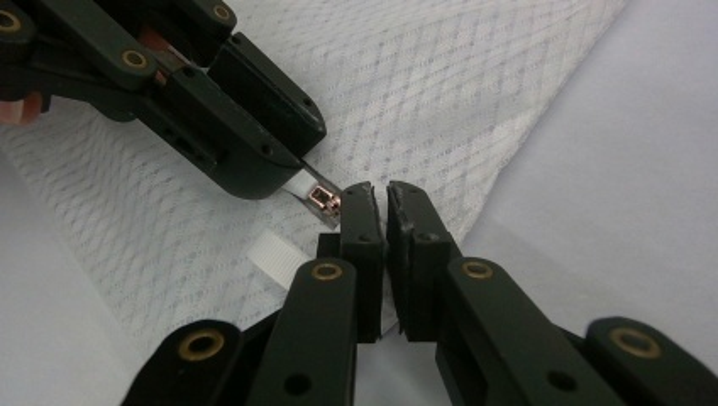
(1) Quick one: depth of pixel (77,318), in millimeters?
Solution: 126 millimeters or so.
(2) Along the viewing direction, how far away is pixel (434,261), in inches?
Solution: 2.8 inches, roughly.
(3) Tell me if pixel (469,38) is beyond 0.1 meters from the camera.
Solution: Yes
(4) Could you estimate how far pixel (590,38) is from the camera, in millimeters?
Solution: About 130 millimeters from the camera.
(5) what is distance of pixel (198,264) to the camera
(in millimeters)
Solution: I'd estimate 110 millimeters.
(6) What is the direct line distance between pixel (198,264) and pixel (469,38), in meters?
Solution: Estimated: 0.125 meters.
